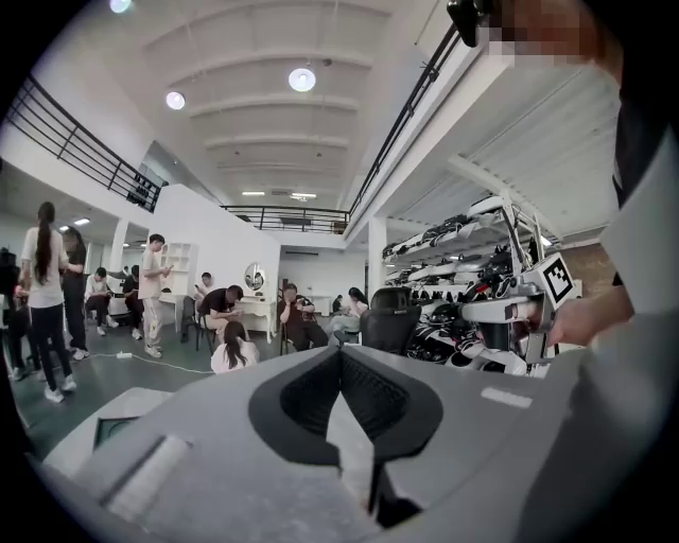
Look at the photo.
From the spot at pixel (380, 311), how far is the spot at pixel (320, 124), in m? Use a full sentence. From the spot at pixel (380, 311) to the spot at pixel (320, 124) it is 6.13 metres.
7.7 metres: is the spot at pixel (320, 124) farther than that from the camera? no
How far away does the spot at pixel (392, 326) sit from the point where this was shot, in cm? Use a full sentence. The camera sees the spot at pixel (392, 326) at a depth of 109 centimetres.
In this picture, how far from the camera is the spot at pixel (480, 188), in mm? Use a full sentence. The range from the camera to the spot at pixel (480, 188) is 1812 millimetres.
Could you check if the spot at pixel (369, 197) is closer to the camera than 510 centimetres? yes
